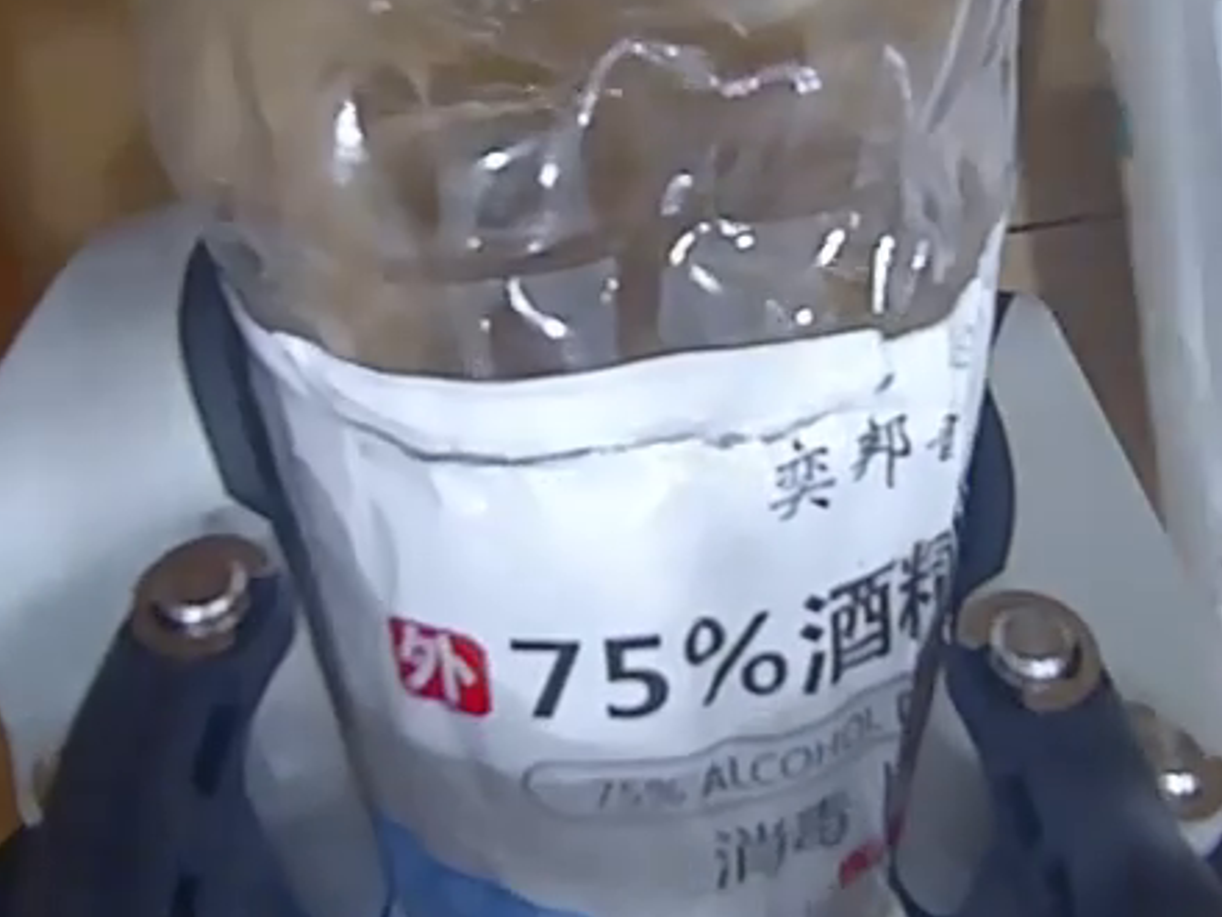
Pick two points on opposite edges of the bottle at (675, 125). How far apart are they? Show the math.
True span ≈ 5.8 cm
Edges: (150, 98), (1013, 143)
Apparent span = √((1013 − 150)² + (143 − 98)²) = 864 px
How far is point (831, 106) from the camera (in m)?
0.080
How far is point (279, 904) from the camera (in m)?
0.091
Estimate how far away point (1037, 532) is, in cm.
10.4
